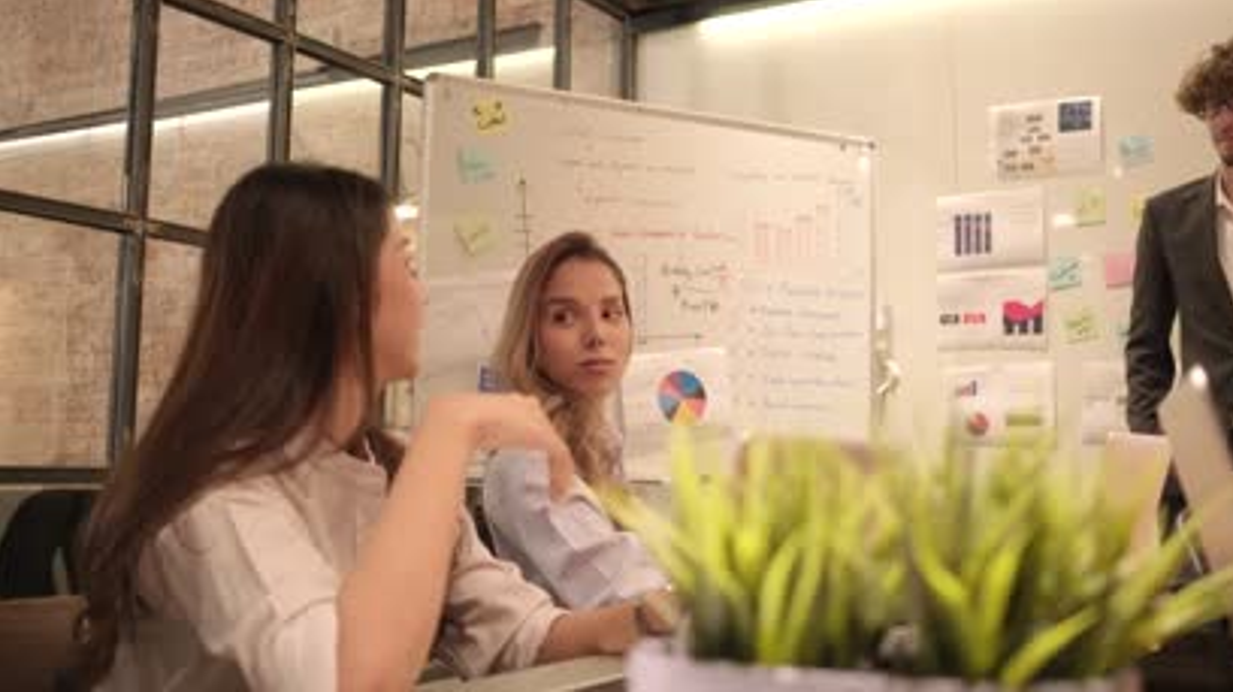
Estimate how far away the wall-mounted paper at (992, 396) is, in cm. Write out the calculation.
Opposite edges: (947, 400), (1053, 400)
Real size: about 31.4 cm
Apparent size = 1053 - 947 = 106 px
Focal length: about 1260 px
Depth = focal length * real size / apparent size = 1260 * 31.4 / 106 = 373.2 cm
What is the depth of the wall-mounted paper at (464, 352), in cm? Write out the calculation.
Opposite edges: (427, 278), (417, 417)
Real size: about 34.4 cm
Apparent size = sqrt((427 - 417)^2 + (417 - 278)^2) = 139 px
Depth = focal length * real size / apparent size = 1260 * 34.4 / 139 = 311.8 cm
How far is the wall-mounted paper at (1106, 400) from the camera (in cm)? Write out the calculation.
Opposite edges: (1102, 359), (1101, 439)
Real size: about 22.8 cm
Apparent size = sqrt((1102 - 1101)^2 + (439 - 359)^2) = 80 px
Depth = focal length * real size / apparent size = 1260 * 22.8 / 80 = 359.1 cm
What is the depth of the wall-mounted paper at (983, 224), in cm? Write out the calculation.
Opposite edges: (936, 229), (1044, 229)
Real size: about 32.9 cm
Apparent size = 1044 - 936 = 108 px
Depth = focal length * real size / apparent size = 1260 * 32.9 / 108 = 383.8 cm
